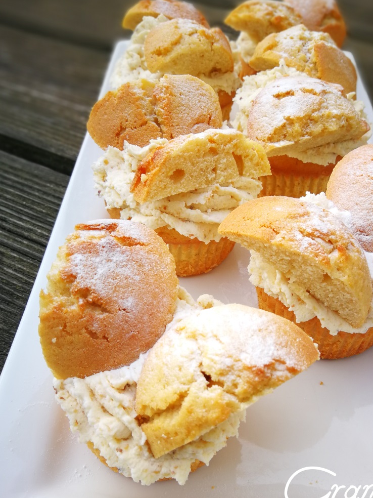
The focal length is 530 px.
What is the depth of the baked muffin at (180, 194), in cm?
27.9
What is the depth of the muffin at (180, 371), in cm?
20.3
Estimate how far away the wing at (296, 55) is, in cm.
34.2
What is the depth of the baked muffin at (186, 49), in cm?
36.9
